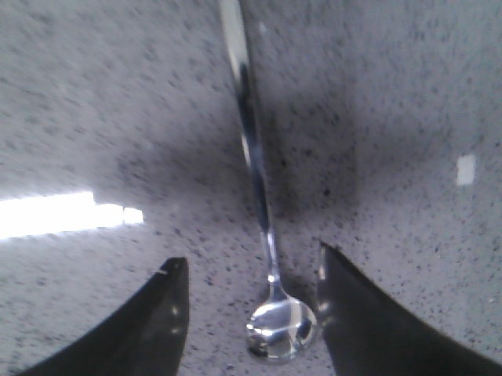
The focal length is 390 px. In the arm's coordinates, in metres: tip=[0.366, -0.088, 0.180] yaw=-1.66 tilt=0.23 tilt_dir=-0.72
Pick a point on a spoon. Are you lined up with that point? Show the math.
Spoon: at (281, 328)
Going straight down, the gripper lands at: (236, 221)
Gap right in the image ≈ 0.021 m
Gap up in the image ≈ -0.057 m
Image right, in the arm's axes = (cos(yaw), sin(yaw)) = (cos(-1.66), sin(-1.66)) = (-0.089, -0.996)
Image up, in the arm's axes = (-sin(yaw), cos(yaw)) = (0.996, -0.089)
Move = gap right * image right + gap up * image up = 0.021 * (-0.089, -0.996) + (-0.057) * (0.996, -0.089) = (-0.059, -0.016) m
Target = tip + move = (0.366, -0.088) + (-0.059, -0.016) = (0.307, -0.104) m
Distance to move = sqrt((-0.059)^2 + (-0.016)^2) = 0.061 m
Lined up (within 0.02 m)? 0.061 >= 0.02, so no
